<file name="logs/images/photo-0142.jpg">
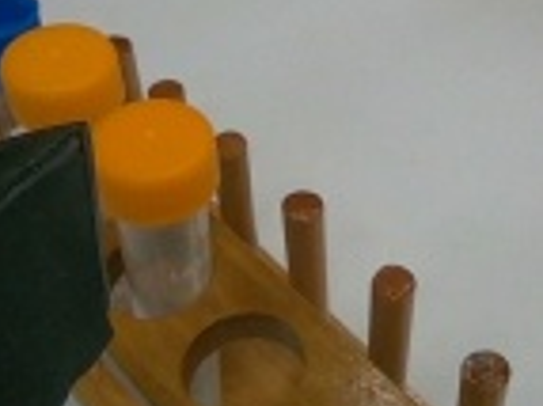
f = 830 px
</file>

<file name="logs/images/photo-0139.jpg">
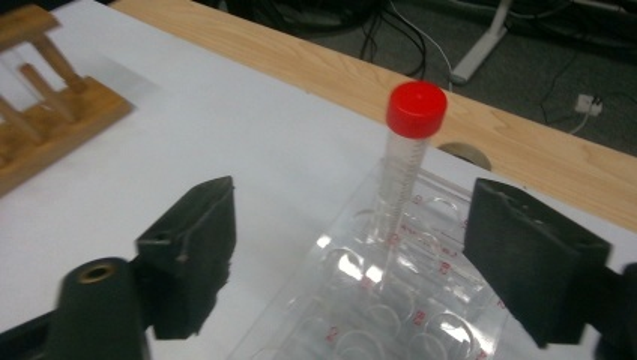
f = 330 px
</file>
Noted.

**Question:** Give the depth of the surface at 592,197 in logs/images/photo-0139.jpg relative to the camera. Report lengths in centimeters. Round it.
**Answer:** Close to 25 centimeters.

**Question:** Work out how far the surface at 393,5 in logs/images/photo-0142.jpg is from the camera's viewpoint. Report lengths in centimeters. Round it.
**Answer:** That's 38 centimeters.

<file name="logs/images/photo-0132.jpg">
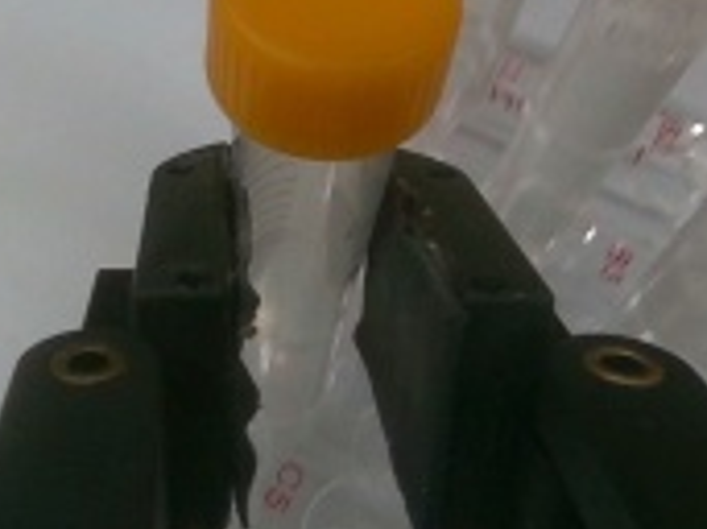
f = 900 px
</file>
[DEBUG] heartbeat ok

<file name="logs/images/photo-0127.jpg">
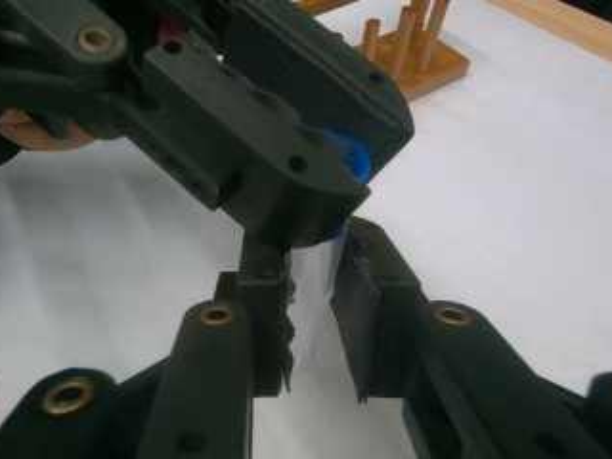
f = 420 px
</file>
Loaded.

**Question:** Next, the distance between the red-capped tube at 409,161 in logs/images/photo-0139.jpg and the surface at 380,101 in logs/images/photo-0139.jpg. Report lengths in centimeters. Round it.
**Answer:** Straight line: 21 centimeters.

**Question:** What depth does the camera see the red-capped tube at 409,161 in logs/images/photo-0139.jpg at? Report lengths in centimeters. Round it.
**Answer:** 13 centimeters from the camera.

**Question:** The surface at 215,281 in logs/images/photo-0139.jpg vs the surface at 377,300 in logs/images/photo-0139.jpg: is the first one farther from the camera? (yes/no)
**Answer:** no

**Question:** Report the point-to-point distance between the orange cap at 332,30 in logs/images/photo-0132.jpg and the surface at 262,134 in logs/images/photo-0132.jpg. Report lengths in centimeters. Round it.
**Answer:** Roughly 1 centimeter.

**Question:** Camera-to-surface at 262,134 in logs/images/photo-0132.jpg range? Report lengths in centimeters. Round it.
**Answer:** Close to 6 centimeters.

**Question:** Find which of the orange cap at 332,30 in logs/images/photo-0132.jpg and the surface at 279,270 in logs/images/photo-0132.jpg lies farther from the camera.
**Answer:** Probably the surface at 279,270 in logs/images/photo-0132.jpg.

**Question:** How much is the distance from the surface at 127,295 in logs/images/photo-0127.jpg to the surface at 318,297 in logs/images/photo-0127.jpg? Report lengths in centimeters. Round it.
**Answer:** About 17 centimeters.

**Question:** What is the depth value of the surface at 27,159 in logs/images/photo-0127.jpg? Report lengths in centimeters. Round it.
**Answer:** Maybe 29 centimeters.

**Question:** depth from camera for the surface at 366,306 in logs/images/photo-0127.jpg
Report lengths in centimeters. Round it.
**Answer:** Its depth is about 8 centimeters.

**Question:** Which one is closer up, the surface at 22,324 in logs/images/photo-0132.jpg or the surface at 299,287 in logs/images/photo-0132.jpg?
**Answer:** It's the surface at 299,287 in logs/images/photo-0132.jpg.

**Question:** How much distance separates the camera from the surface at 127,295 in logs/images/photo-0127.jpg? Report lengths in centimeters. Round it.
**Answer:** Approximately 23 centimeters.

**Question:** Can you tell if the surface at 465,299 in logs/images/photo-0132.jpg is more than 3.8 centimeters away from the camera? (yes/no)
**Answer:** yes

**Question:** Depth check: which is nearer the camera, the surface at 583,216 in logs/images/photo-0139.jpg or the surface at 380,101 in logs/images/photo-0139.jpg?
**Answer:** The surface at 583,216 in logs/images/photo-0139.jpg, it seems.

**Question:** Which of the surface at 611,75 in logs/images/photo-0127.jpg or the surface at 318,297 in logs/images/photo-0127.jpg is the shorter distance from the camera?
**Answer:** The surface at 318,297 in logs/images/photo-0127.jpg, by the look of it.

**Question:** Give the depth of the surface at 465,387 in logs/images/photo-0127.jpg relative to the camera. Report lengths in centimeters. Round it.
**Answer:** Estimated at 6 centimeters.

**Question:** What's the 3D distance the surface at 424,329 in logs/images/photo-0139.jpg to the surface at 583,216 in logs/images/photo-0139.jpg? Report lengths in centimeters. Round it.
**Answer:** My estimate is 14 centimeters.

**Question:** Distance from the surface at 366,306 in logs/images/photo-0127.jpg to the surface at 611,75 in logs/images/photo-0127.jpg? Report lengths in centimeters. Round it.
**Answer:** My estimate is 39 centimeters.

